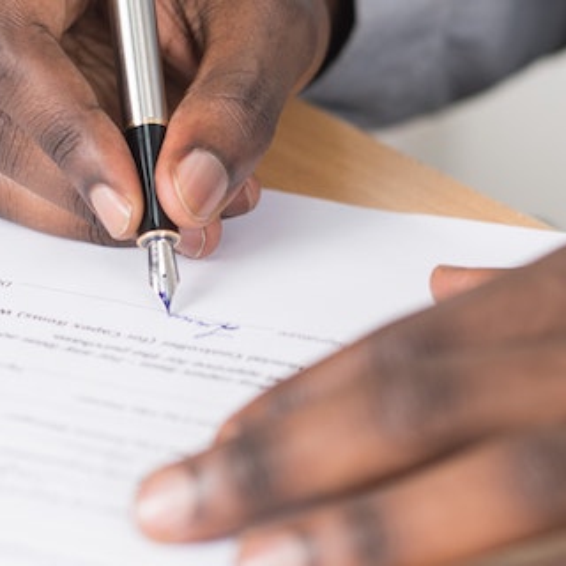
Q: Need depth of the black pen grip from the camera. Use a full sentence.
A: The distance between the lens and the black pen grip is 37.1 cm.
